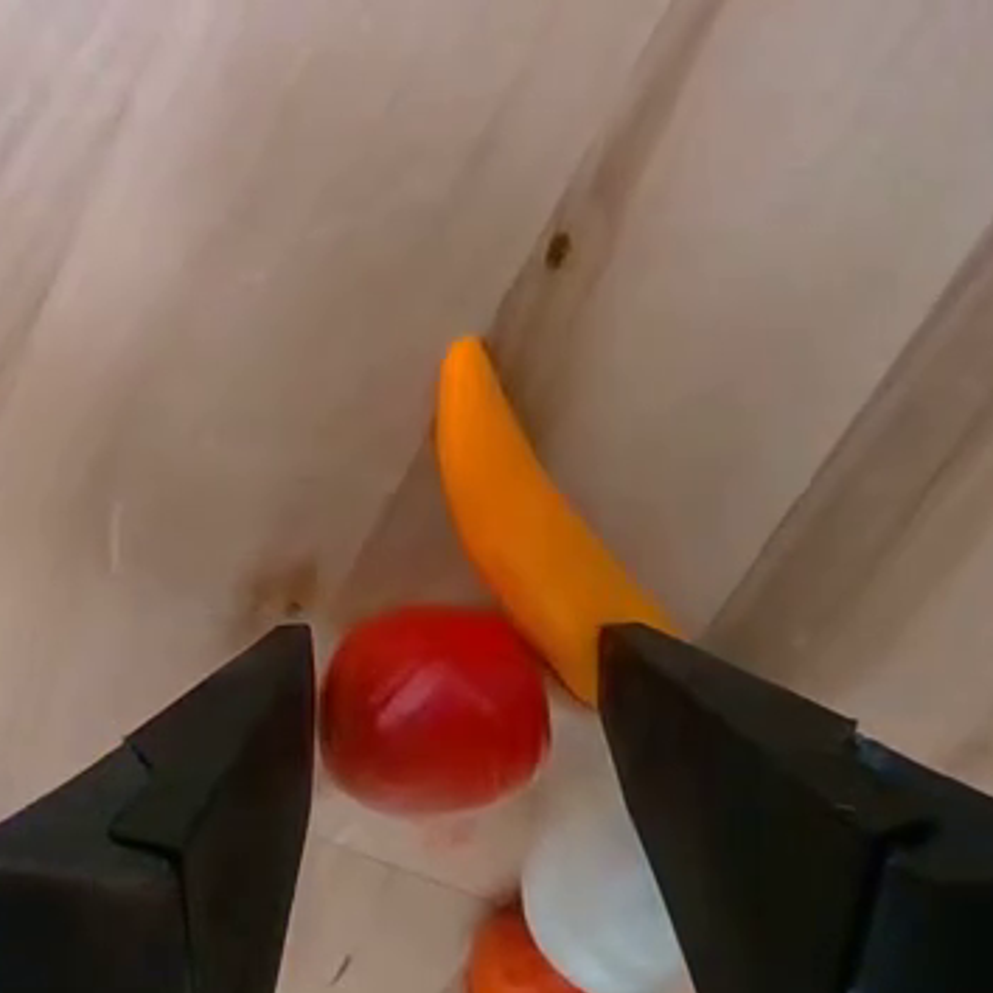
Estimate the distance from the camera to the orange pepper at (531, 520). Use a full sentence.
The camera is separated from the orange pepper at (531, 520) by 10.5 centimeters.
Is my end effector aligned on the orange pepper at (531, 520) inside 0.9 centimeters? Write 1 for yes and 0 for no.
0
